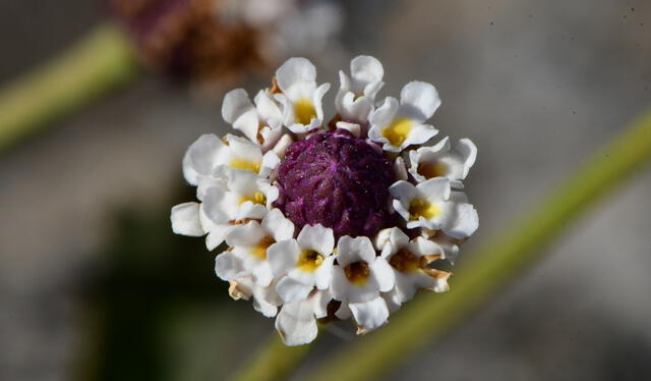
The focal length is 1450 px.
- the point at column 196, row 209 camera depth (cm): 6.8
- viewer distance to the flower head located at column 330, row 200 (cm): 6.5
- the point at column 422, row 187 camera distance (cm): 6.6
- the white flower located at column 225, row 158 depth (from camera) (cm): 6.8
